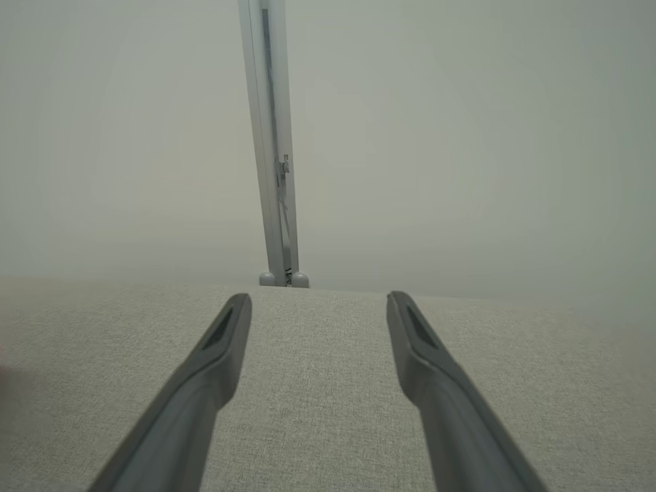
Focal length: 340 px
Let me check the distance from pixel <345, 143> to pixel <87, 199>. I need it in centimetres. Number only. 62.7
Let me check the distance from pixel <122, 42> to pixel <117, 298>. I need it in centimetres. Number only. 49.8
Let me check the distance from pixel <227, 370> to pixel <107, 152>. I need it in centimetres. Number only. 83.0
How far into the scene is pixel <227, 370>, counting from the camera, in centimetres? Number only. 7.8
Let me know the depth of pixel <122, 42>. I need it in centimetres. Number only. 63.3
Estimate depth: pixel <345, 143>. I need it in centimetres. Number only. 65.0
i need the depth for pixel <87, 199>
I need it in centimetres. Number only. 78.5
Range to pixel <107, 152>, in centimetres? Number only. 72.8
